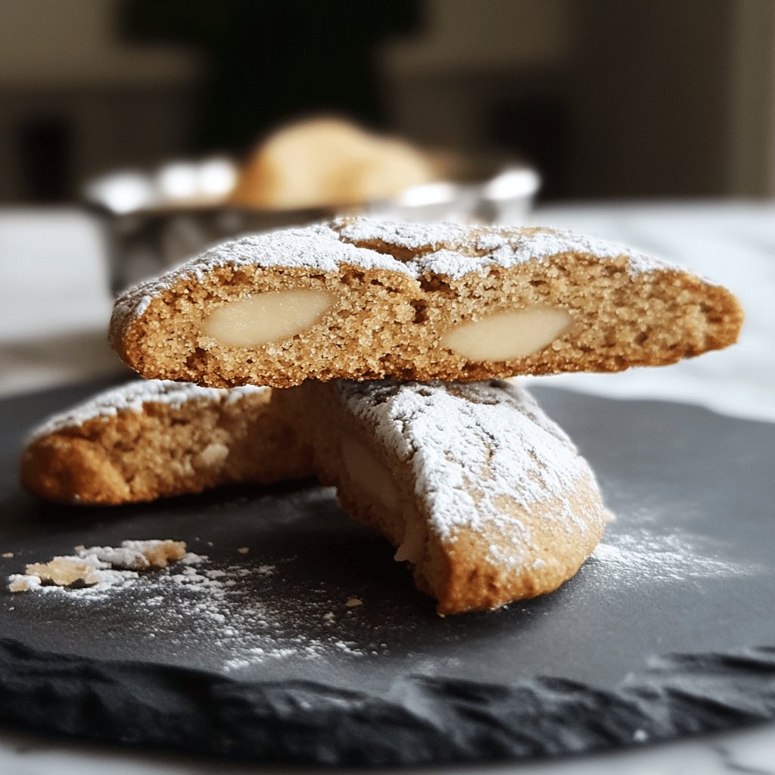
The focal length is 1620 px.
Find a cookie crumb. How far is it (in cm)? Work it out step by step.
Pixel: (98, 565)
Edges: (7, 585), (185, 548)
Apparent span = sqrt((185 - 7)**2 + (585 - 548)**2) = 182 px
Real span ~ 2.9 cm
Distance = focal length * real span / apparent span = 1620 * 2.9 / 182 = 25.8 cm
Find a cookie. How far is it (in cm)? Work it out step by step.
Pixel: (417, 307)
Edges: (115, 312), (733, 302)
Apparent span = sqrt((733 - 115)**2 + (312 - 302)**2) = 618 px
Real span ~ 10.6 cm
Distance = focal length * real span / apparent span = 1620 * 10.6 / 618 = 27.8 cm
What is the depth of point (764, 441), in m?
0.313
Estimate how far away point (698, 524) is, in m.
0.274
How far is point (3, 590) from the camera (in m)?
0.257
